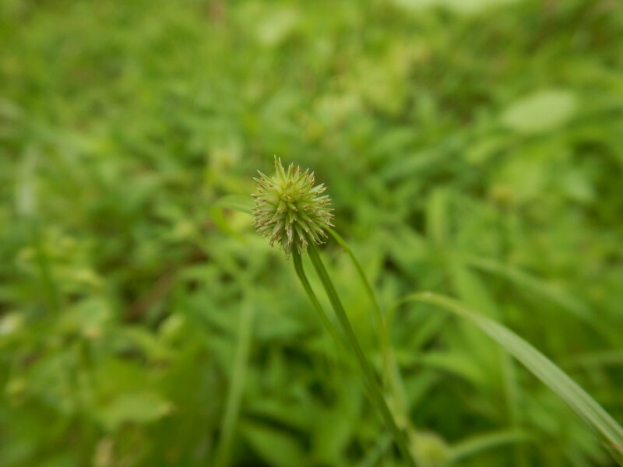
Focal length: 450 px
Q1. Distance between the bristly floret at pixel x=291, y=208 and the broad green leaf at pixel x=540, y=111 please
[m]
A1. My estimate is 0.132 meters.

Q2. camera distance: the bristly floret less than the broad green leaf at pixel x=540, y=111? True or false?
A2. true

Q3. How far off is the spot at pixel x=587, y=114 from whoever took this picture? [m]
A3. Maybe 0.150 meters.

